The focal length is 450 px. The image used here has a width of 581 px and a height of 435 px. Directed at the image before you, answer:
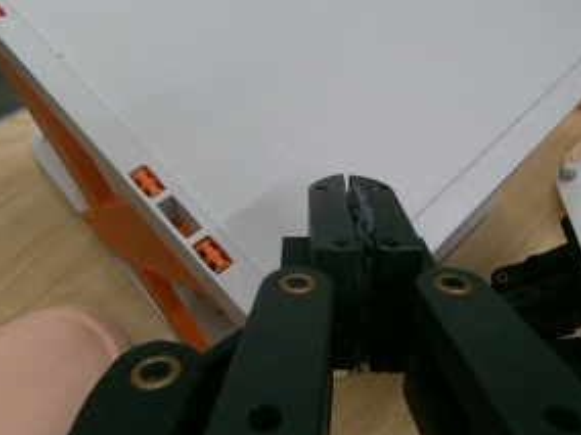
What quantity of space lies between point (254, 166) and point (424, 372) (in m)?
0.070

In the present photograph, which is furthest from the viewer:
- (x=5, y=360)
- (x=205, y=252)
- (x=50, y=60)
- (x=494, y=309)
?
(x=5, y=360)

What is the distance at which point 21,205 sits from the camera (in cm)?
29.8

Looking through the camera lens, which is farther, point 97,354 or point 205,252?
point 97,354

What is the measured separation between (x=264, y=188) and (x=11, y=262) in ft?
0.761

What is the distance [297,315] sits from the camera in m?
0.064

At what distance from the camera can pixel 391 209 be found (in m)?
0.088

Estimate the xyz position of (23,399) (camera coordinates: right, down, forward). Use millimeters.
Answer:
(-127, 87, 215)

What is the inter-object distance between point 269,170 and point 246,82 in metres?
0.033

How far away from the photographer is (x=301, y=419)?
0.156 feet

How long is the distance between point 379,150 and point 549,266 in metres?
0.118

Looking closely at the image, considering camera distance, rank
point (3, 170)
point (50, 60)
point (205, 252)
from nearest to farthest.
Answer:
point (205, 252) < point (50, 60) < point (3, 170)

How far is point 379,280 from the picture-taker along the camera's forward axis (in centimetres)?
7.9

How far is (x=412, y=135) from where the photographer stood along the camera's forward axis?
5.18 inches

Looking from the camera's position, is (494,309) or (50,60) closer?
(494,309)

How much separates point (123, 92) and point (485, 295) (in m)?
0.111

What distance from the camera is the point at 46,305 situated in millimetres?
266

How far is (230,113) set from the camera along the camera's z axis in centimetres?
13.0

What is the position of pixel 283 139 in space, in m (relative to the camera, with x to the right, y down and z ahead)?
(-0.002, -0.022, 0.127)

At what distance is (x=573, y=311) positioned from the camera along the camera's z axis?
0.185 m

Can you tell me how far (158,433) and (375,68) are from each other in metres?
0.128

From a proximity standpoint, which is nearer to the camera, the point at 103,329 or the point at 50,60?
the point at 50,60

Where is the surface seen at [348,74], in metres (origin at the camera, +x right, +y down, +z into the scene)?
(0.019, -0.046, 0.142)
